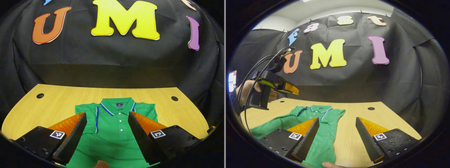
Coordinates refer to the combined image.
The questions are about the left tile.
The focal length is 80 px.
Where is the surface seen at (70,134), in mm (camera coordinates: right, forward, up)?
(-47, 65, -67)

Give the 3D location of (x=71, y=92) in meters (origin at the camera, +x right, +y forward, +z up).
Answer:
(-0.252, 0.453, -0.062)

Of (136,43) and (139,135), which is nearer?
(139,135)

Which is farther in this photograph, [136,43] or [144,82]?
[144,82]

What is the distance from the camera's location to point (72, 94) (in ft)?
1.436

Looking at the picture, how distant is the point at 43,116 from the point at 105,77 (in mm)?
424

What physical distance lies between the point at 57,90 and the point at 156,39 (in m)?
0.685

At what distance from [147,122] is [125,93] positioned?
390mm

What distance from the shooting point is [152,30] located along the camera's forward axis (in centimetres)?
26.9

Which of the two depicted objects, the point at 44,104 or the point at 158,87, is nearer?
the point at 44,104

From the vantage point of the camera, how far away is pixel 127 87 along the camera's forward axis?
19.59 inches

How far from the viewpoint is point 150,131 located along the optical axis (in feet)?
0.218

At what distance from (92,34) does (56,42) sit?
19.8 cm

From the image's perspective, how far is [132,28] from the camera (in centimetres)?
27.1

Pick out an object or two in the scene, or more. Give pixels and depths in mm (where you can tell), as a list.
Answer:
- wooden table (60, 100): 386 mm
- green polo shirt (110, 139)

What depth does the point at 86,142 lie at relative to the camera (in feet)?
0.646

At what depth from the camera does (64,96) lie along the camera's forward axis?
41.8cm

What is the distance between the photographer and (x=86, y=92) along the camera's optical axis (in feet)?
1.539
